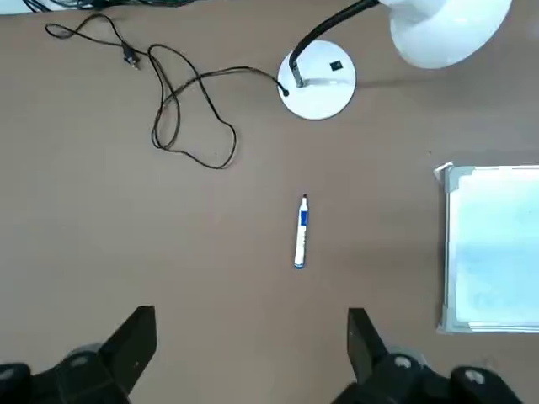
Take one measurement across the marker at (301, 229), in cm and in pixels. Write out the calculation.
True span ≈ 13.8 cm
Edges: (298, 268), (304, 195)
Apparent span = √((304 - 298)² + (268 - 195)²) = 73 px
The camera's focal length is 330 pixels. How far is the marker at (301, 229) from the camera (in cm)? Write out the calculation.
Depth = focal length · true span / apparent span = 330 · 13.8 / 73 = 62.4 cm
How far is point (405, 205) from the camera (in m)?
0.594
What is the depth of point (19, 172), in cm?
65.8
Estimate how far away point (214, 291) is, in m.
0.633
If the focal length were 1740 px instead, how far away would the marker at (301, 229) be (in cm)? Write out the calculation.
Depth = focal length · true span / apparent span = 1740 · 13.8 / 73 = 328.9 cm
